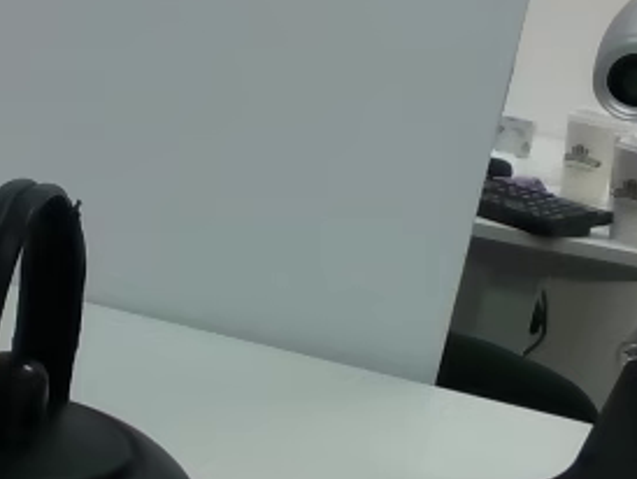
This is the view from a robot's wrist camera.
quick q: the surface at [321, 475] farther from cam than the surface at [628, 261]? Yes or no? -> no
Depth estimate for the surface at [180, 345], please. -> roughly 81.5 cm
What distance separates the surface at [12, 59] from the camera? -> roughly 84.7 cm
